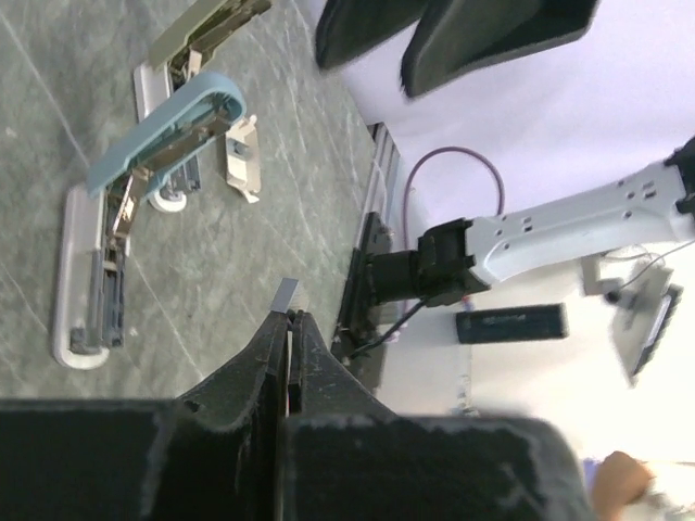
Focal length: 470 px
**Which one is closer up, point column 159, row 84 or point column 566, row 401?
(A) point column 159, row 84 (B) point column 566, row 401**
(A) point column 159, row 84

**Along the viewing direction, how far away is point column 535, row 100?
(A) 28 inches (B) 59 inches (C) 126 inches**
(A) 28 inches

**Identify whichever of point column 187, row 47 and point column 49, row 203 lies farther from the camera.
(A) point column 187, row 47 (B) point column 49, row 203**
(A) point column 187, row 47

